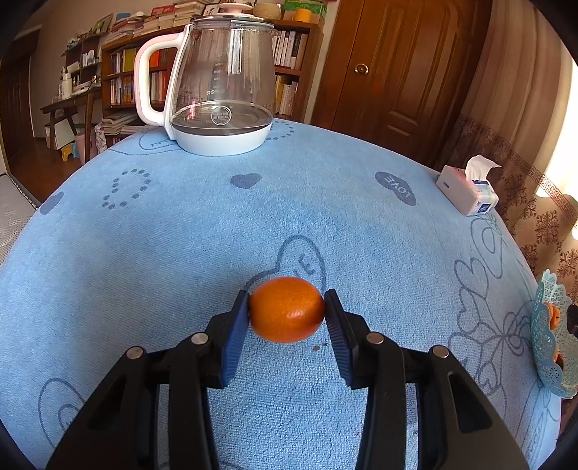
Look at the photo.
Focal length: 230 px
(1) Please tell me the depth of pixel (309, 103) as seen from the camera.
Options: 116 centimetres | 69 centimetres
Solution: 116 centimetres
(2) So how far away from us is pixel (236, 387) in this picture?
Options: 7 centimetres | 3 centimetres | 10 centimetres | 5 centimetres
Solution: 10 centimetres
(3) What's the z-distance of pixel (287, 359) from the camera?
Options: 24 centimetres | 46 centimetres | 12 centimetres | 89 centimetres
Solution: 12 centimetres
